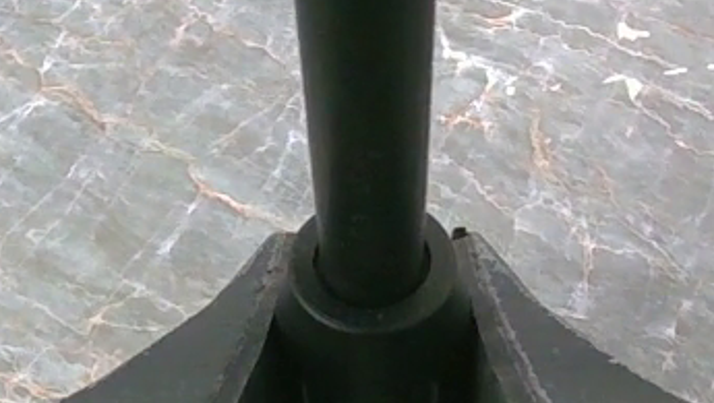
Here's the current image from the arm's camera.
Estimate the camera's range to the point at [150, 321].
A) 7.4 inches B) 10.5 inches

B

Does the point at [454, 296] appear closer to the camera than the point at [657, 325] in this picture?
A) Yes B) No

A

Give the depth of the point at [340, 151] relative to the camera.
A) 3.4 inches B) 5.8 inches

A

